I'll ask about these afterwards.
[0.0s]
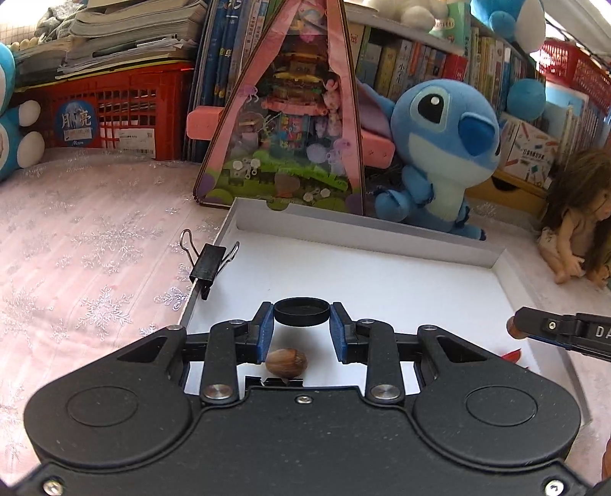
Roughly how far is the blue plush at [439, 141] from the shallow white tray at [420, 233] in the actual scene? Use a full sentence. distance from the blue plush at [439, 141] to the shallow white tray at [420, 233] is roughly 97 mm
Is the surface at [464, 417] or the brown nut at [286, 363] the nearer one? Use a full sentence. Of the surface at [464, 417] and the brown nut at [286, 363], the one in front from the camera's view is the surface at [464, 417].
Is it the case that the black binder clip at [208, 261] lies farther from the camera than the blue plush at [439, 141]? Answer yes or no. no
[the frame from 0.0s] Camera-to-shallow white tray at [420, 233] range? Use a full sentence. Looking through the camera, the shallow white tray at [420, 233] is about 268 mm away.
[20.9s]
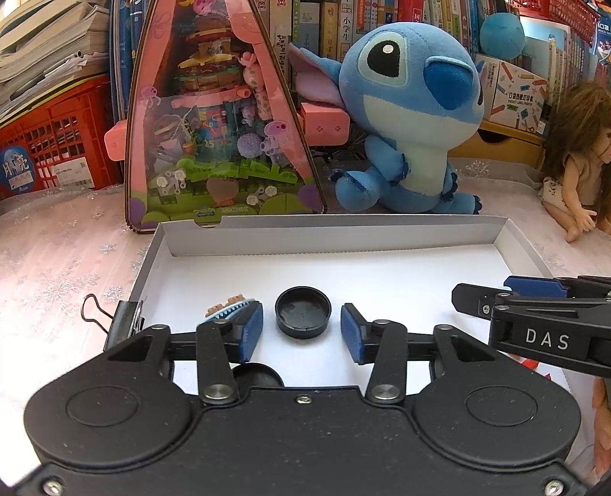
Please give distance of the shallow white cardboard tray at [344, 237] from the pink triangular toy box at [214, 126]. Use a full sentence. The real-world distance between the shallow white cardboard tray at [344, 237] and the pink triangular toy box at [214, 126] is approximately 134 mm.
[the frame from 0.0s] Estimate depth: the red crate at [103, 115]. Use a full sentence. The red crate at [103, 115] appears at a camera distance of 304 mm.
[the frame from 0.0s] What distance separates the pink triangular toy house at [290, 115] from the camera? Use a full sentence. The pink triangular toy house at [290, 115] lies at roughly 259 mm from the camera.
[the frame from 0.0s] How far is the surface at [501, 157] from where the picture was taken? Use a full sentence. The camera is separated from the surface at [501, 157] by 377 mm.
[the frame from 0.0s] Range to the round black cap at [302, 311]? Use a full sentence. The camera's distance to the round black cap at [302, 311] comes out to 152 mm.
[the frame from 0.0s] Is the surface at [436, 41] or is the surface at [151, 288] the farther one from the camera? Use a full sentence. In terms of distance to the camera, between the surface at [436, 41] and the surface at [151, 288] the larger belongs to the surface at [436, 41].
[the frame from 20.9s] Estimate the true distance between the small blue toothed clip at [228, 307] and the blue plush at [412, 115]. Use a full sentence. The direct distance between the small blue toothed clip at [228, 307] and the blue plush at [412, 115] works out to 195 mm.
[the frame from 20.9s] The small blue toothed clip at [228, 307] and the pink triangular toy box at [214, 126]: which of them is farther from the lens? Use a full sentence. Between the small blue toothed clip at [228, 307] and the pink triangular toy box at [214, 126], the one lying at greater depth is the pink triangular toy box.
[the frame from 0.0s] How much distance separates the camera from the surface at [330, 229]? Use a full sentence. The surface at [330, 229] sits 263 mm from the camera.
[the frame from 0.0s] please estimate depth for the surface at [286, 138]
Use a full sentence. The range from the camera to the surface at [286, 138] is 271 mm.
